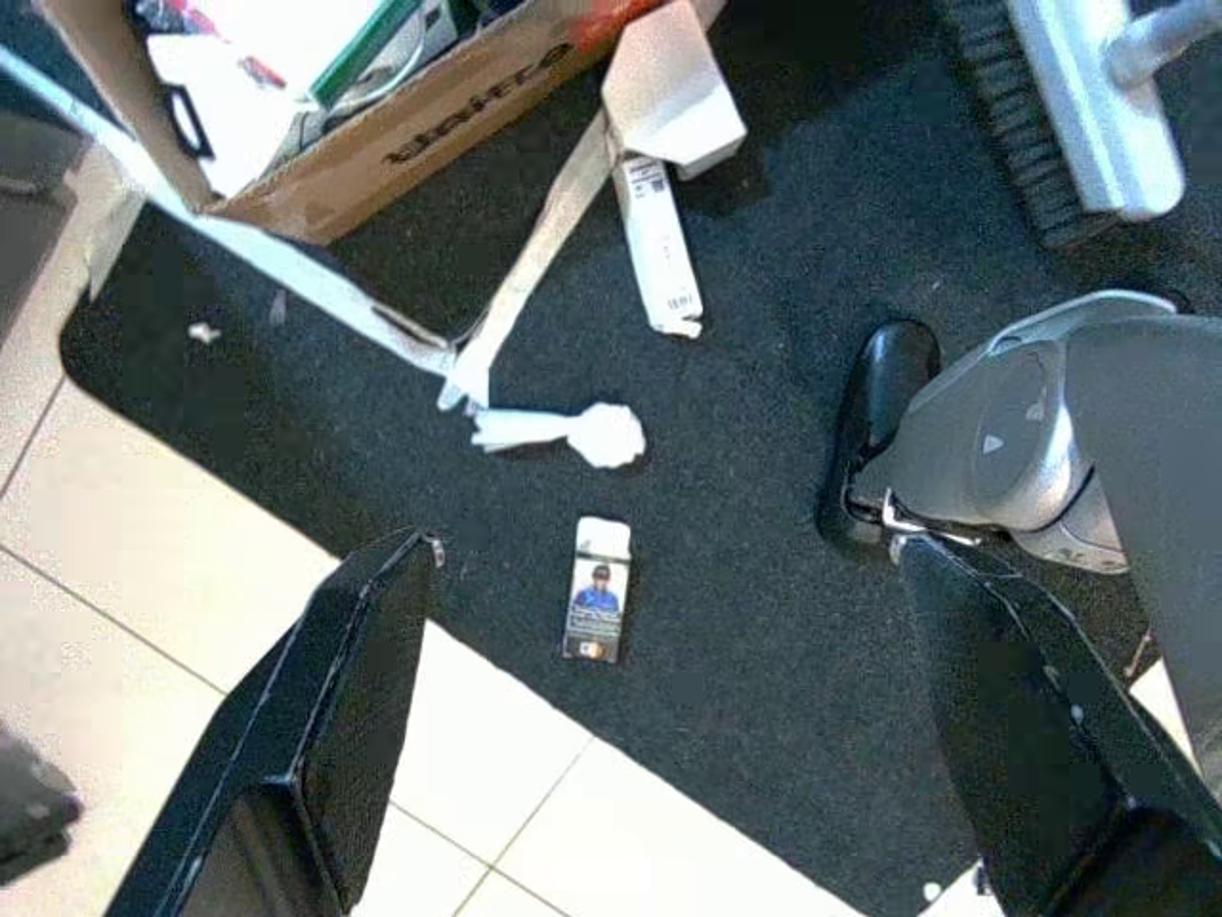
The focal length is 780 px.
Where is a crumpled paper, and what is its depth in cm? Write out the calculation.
Location: (594, 432)
Edge pixels: (472, 435), (644, 435)
Size in pixels = 644 − 472 = 172 px
Real size ≈ 14.7 cm
Distance = focal length × real size ÷ size in pixels = 780 × 14.7 ÷ 172 = 66.7 cm
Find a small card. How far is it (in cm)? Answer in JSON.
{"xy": [602, 595], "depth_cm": 67.3}
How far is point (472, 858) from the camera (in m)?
0.760
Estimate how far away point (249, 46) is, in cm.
47.2
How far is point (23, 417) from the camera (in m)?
0.693
